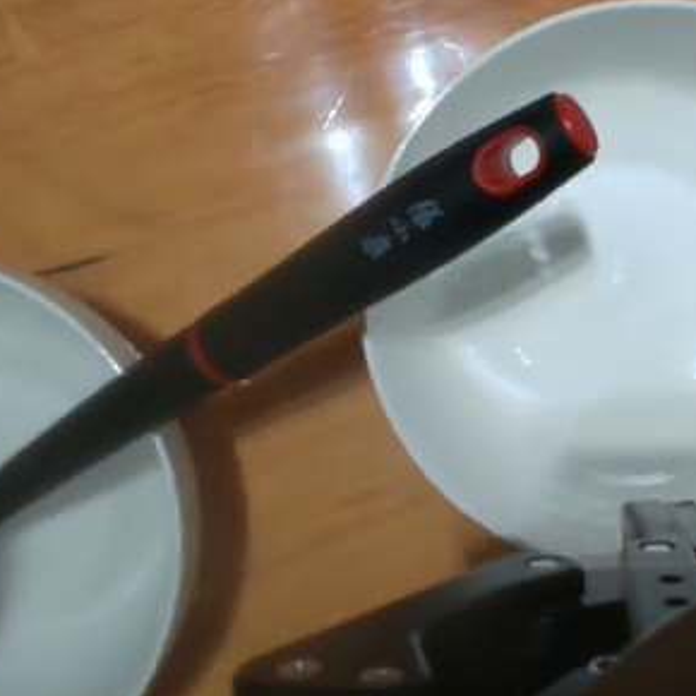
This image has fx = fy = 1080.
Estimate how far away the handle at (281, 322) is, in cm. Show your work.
Real size ≈ 2.1 cm
Edge pixels: (256, 282), (298, 347)
Apparent size = sqrt((298 - 256)^2 + (347 - 282)^2) = 77 px
Distance = focal length * real size / apparent size = 1080 * 2.1 / 77 = 29.5 cm
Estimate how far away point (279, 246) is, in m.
0.424
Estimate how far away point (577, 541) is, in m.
0.354
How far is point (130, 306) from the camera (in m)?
0.425
